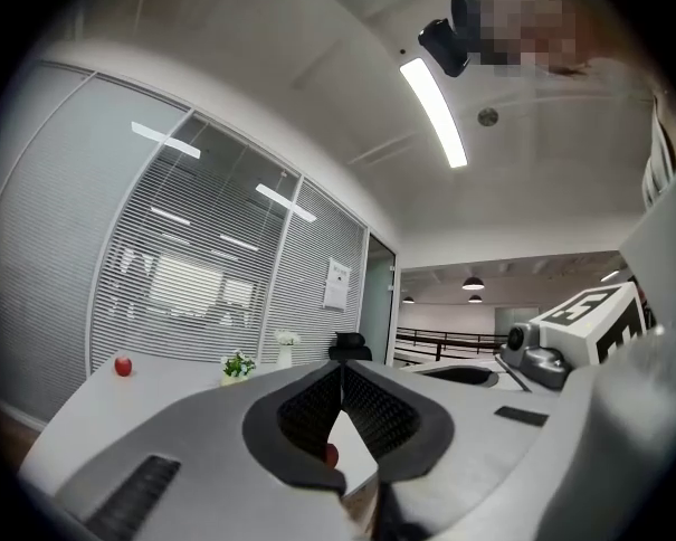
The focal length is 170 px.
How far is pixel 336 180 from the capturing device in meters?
1.964

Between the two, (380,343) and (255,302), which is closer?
(255,302)

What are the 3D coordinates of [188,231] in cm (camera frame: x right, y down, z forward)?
(-95.9, -25.3, 86.8)

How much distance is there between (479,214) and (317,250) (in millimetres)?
2707

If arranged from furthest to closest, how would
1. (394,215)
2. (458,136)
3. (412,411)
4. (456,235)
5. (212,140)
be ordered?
(394,215) → (456,235) → (458,136) → (212,140) → (412,411)

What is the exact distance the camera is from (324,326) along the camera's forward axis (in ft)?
5.245

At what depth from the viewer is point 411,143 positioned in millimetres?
2017

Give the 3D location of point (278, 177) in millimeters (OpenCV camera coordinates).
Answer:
(-544, -857, 1396)

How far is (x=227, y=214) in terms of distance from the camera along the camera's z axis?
1.067 m

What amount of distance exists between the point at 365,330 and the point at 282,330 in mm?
1419

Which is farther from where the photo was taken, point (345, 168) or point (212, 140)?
point (345, 168)

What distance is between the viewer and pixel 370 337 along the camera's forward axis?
2389mm

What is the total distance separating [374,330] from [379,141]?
288.1 centimetres

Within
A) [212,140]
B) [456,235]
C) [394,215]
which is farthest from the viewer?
[394,215]

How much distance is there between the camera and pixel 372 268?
2604mm

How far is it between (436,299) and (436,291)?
247mm

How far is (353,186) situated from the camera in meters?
2.210

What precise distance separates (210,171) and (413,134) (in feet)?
8.228

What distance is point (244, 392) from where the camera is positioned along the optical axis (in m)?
0.057

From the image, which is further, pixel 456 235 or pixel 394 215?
pixel 394 215

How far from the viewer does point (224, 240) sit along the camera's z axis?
104.2 cm

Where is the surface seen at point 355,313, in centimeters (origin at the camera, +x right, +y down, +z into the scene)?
(21.5, 52.0, 198.1)

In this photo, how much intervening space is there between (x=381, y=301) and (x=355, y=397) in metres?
2.709
